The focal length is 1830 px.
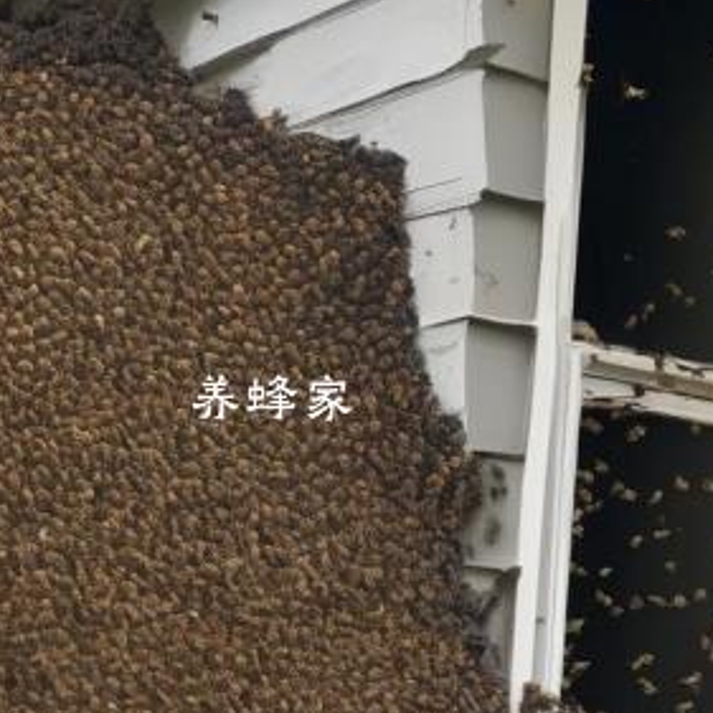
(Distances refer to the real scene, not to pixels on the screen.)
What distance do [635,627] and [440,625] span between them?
4.87 ft

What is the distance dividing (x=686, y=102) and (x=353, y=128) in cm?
138

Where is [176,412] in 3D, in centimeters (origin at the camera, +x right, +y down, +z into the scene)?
(-32, 10, 324)

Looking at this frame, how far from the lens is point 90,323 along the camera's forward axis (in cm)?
324

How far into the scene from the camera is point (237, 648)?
10.5 feet

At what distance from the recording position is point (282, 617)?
323cm

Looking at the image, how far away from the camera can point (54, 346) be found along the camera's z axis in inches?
126

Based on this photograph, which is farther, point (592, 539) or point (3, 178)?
point (592, 539)

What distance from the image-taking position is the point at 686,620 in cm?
453

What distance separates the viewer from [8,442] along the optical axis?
3134mm

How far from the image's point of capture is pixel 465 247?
3.41 meters

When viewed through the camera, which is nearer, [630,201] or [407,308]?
[407,308]

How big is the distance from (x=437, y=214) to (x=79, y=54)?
2.48 feet

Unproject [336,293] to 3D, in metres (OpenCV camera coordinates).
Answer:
(-0.04, -0.12, 3.42)

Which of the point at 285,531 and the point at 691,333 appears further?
the point at 691,333

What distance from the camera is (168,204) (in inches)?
132

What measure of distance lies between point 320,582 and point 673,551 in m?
1.57

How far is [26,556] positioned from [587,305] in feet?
7.82

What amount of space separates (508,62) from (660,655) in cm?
174

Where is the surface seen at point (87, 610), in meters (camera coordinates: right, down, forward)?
(-0.46, 0.44, 3.13)

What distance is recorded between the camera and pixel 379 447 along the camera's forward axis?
10.9 ft
